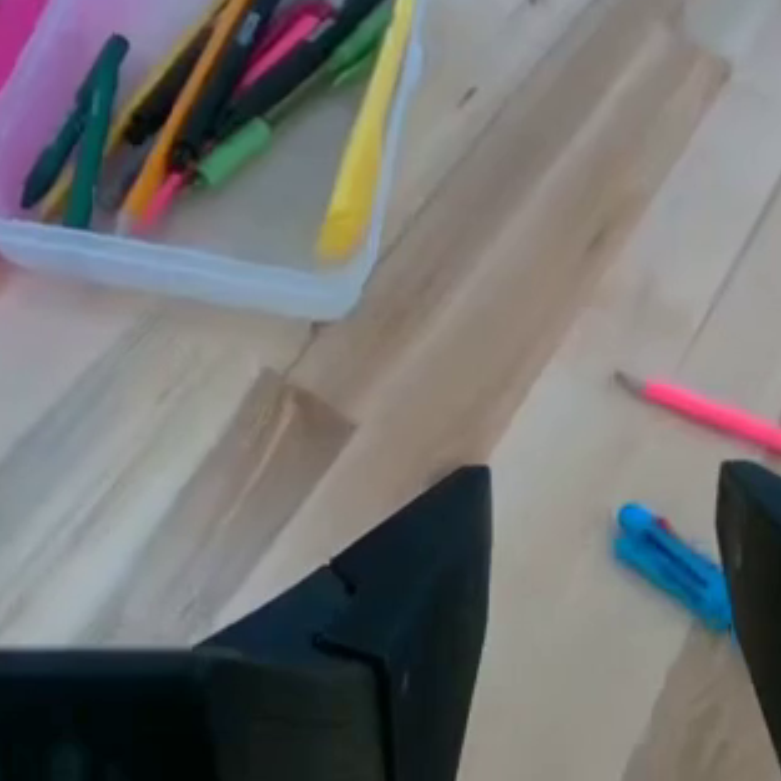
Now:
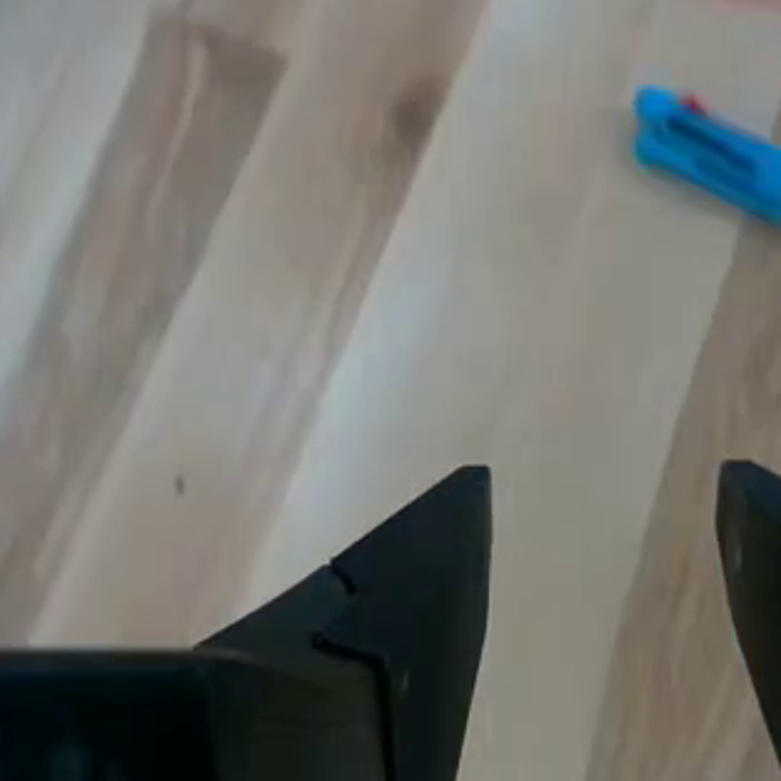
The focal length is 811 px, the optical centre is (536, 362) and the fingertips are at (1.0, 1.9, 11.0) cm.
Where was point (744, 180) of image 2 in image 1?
[697, 591]
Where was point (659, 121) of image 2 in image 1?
[635, 531]
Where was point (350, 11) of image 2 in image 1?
[413, 397]
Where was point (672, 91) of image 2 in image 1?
[648, 510]
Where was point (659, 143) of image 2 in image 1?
[633, 548]
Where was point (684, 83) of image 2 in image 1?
[658, 506]
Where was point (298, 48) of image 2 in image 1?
[366, 418]
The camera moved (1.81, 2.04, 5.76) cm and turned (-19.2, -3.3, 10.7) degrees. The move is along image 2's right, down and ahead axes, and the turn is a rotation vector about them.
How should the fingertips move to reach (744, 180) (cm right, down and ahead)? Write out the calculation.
In image 1: (697, 591)
Lens distortion: small
With the camera's turn undone = (697, 591) rotated by (19.2, 3.3, -10.7) degrees = (755, 279)
Disparity in y = 279 - 180 = 99 px
Pixels from centre = 279 - 362 = -83 px
Depth = (focal length · move down - pixels from centre · move ahead) / disparity = (811 · 2.04 - (-83) · 5.76) / 99 = (1654.44 - (-478.08)) / 99 = 2132.52 / 99 = 21.5 cm
Right of the camera = (x - centre x) · depth / focal length = (744 - 536) · 21.5 / 811 = 5.5 cm
Down from the camera = (y - centre y) · depth / focal length = (180 - 362) · 21.5 / 811 = -4.8 cm
Offset = (right, down, depth) - fingertips = (5.5, -4.8, 21.5) - (1.0, 1.9, 11.0) = (4.5, -6.7, 10.5) cm
Would closing now pinch that exact spot? no
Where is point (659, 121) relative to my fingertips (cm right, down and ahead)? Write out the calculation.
In image 1: (635, 531)
Lens distortion: small
With the camera's turn undone = (635, 531) rotated by (19.2, 3.3, -10.7) degrees = (686, 232)
Disparity in y = 232 - 121 = 111 px
Pixels from centre = 232 - 362 = -130 px
Depth = (focal length · move down - pixels from centre · move ahead) / disparity = (811 · 2.04 - (-130) · 5.76) / 111 = (1654.44 - (-748.8)) / 111 = 2403.24 / 111 = 21.7 cm
Right of the camera = (x - centre x) · depth / focal length = (659 - 536) · 21.7 / 811 = 3.3 cm
Down from the camera = (y - centre y) · depth / focal length = (121 - 362) · 21.7 / 811 = -6.4 cm
Offset = (right, down, depth) - fingertips = (3.3, -6.4, 21.7) - (1.0, 1.9, 11.0) = (2.3, -8.3, 10.7) cm
Would closing now pinch that exact spot? no
